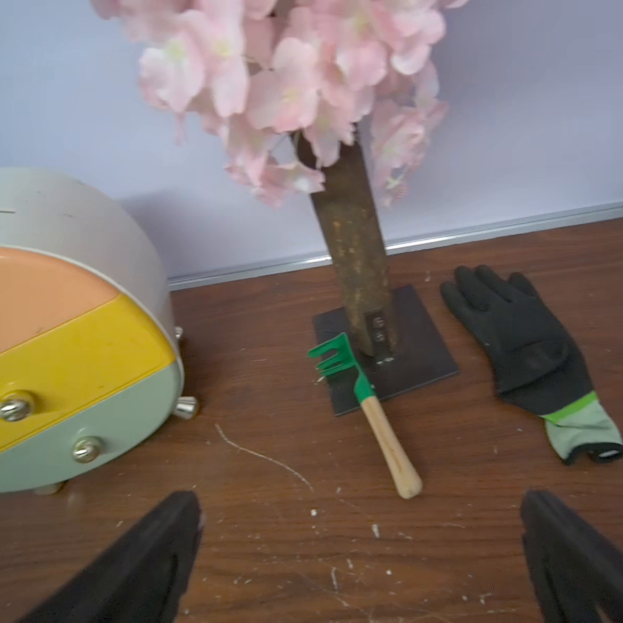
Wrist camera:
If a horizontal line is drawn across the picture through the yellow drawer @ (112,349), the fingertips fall below it.
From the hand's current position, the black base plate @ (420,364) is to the right.
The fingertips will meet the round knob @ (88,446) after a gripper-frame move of 25 cm to the left, 17 cm down and 18 cm forward.
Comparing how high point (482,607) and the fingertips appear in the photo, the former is lower.
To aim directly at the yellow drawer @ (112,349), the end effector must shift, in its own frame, down.
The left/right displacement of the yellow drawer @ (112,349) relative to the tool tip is 20 cm to the left.
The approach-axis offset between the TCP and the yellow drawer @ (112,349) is 19 cm.
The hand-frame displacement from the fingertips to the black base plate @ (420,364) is 9 cm to the right, 14 cm down and 27 cm forward.
